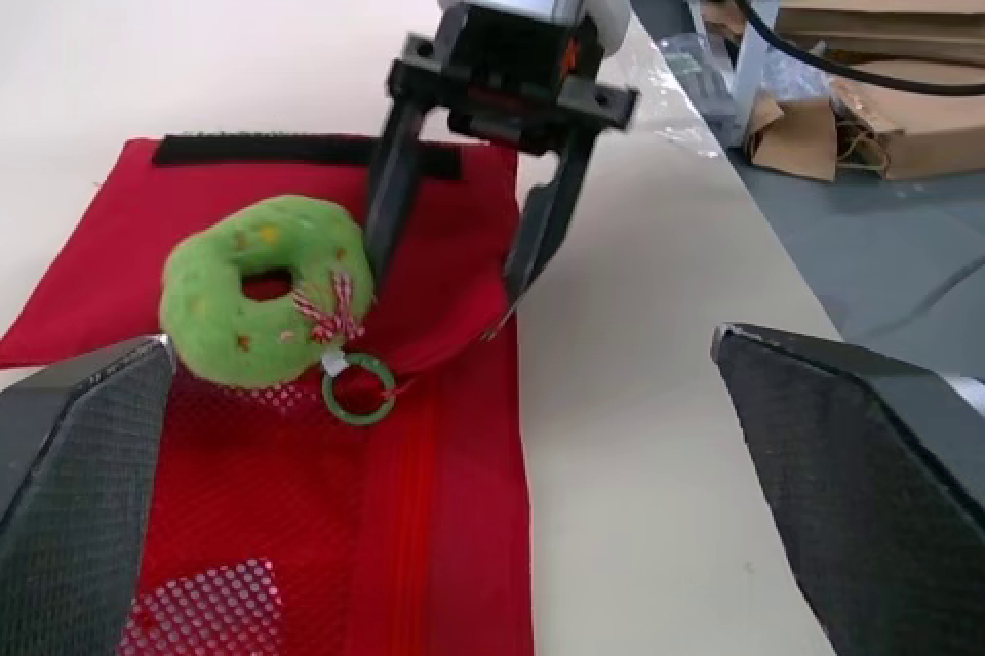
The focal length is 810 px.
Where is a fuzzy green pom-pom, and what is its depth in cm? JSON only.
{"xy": [239, 341], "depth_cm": 23.4}
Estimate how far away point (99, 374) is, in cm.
8.1
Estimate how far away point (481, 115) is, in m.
0.28
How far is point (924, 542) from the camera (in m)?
0.06
